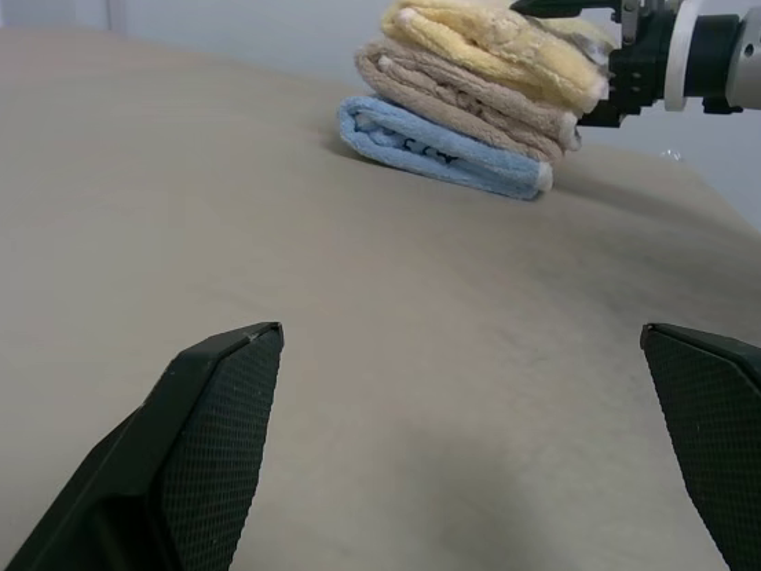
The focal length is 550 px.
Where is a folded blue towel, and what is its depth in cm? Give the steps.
Position in the image: (434, 145)
Opposite edges: (338, 114), (540, 192)
Size in the image = sqrt((540 - 338)^2 + (192 - 114)^2) = 217 px
Real size: about 14.4 cm
Depth = focal length * real size / size in the image = 550 * 14.4 / 217 = 36.5 cm
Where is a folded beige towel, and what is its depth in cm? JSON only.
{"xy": [449, 97], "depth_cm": 34.2}
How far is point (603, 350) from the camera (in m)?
0.204
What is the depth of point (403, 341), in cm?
18.4
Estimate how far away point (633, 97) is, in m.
0.345
